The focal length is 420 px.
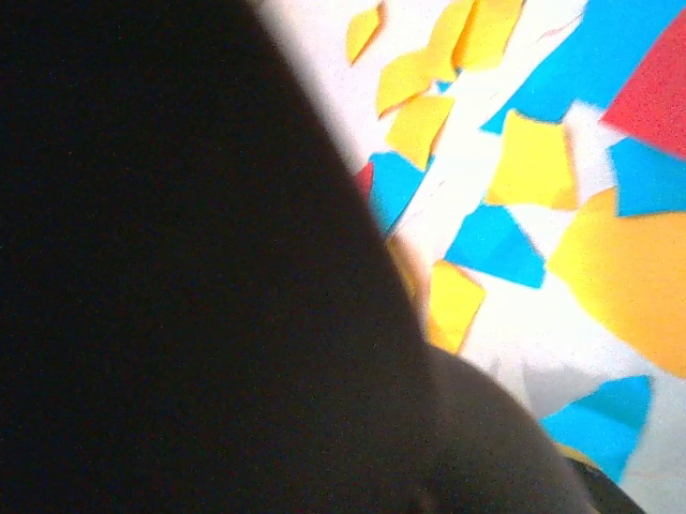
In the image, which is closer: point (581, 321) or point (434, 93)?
point (581, 321)

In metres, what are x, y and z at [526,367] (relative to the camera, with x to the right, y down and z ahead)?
(0.091, 0.055, 0.206)

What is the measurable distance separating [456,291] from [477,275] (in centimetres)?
1.6

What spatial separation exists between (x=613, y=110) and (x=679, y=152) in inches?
1.47

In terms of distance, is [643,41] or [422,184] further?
[422,184]

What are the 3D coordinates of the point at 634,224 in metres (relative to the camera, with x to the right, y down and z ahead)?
(0.122, -0.014, 0.173)

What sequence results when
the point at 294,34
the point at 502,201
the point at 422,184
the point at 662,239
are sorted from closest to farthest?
the point at 662,239 < the point at 502,201 < the point at 422,184 < the point at 294,34

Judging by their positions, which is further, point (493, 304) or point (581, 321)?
point (493, 304)

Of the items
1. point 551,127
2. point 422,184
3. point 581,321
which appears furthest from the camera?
point 422,184

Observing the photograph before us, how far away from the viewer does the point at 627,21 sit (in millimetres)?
189

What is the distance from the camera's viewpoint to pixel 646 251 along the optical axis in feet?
0.55

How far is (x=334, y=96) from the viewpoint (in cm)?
39.9

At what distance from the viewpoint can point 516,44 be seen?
23.7cm

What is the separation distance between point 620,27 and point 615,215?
0.293 ft

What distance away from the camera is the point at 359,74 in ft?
1.21

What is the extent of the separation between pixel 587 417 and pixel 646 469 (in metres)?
0.03

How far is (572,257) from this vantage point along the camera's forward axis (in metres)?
0.19

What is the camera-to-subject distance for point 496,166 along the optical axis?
23.7cm

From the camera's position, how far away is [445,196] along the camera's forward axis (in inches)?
10.51

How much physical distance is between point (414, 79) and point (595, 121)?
0.470 feet

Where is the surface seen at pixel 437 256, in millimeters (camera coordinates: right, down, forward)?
(61, 0, 265)

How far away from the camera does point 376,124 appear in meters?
0.34

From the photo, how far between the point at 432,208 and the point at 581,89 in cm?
10.5
